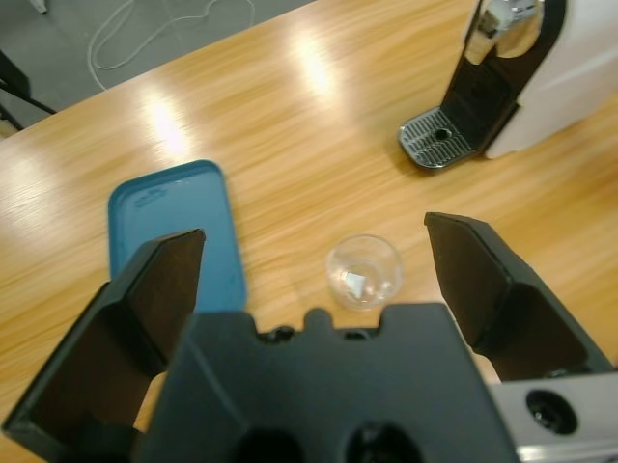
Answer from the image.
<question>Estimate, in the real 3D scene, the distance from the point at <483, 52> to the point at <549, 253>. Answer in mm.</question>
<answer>about 241 millimetres</answer>
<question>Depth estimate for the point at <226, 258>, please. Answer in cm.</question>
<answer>about 37.4 centimetres</answer>
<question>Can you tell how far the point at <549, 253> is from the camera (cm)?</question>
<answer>about 34.2 centimetres</answer>
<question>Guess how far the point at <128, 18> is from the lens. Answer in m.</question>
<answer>about 1.678 metres</answer>
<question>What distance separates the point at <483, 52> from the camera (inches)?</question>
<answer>about 10.0 inches</answer>
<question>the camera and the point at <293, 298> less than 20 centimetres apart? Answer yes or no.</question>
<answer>no</answer>
